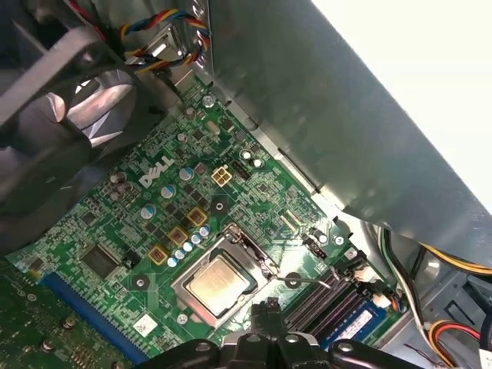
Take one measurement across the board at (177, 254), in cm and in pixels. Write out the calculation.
Real size ≈ 15.9 cm
Opposite edges: (108, 320), (276, 161)
Size in pixels = sqrt((276 - 108)^2 + (320 - 161)^2) = 231 px
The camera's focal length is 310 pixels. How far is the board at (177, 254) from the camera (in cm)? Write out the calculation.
Depth = focal length * real size / size in pixels = 310 * 15.9 / 231 = 21.3 cm
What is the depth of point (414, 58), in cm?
6.9
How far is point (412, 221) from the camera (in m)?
0.118
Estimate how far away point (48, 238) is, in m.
0.200
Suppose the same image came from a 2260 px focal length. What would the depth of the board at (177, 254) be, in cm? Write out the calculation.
Depth = focal length * real size / size in pixels = 2260 * 15.9 / 231 = 155.6 cm
